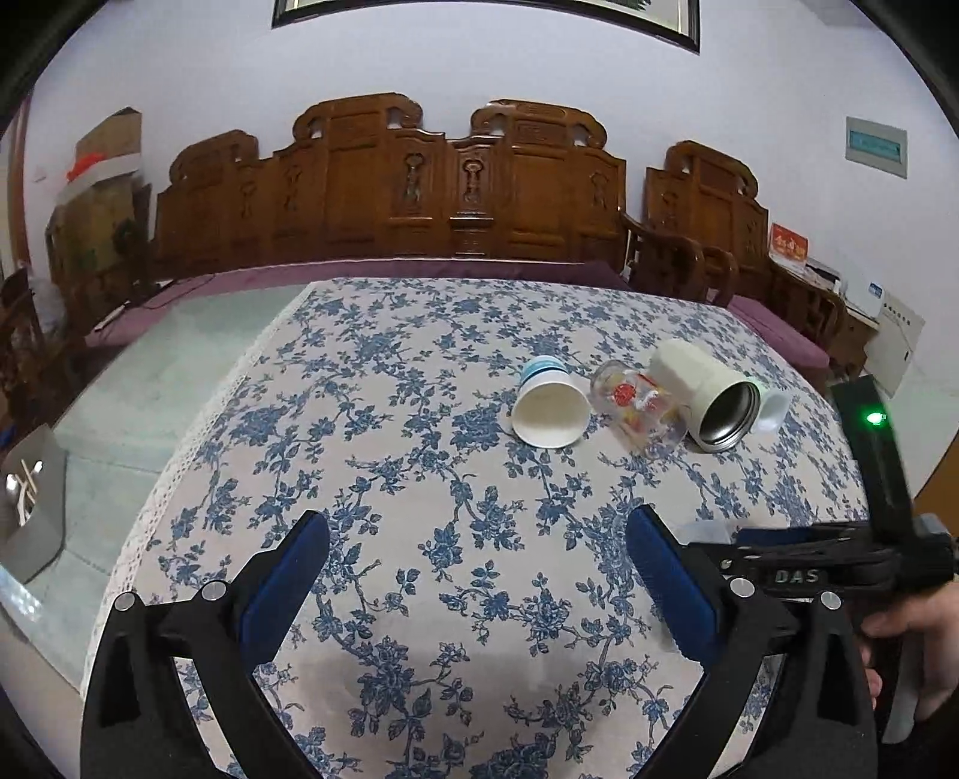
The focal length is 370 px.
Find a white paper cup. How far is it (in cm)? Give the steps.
Pixel: (548, 402)
Edges: (516, 395), (591, 415)
Apparent size = √((591 - 516)² + (415 - 395)²) = 78 px
Physical size ≈ 7.1 cm
Depth = focal length · physical size / apparent size = 370 · 7.1 / 78 = 33.7 cm
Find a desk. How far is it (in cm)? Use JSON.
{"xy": [383, 383], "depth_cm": 41.4}
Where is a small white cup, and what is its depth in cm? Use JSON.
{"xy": [771, 407], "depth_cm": 36.7}
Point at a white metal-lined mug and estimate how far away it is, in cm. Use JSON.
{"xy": [701, 390], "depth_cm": 32.4}
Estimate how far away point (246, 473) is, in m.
0.289
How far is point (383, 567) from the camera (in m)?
0.236
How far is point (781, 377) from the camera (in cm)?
51.2
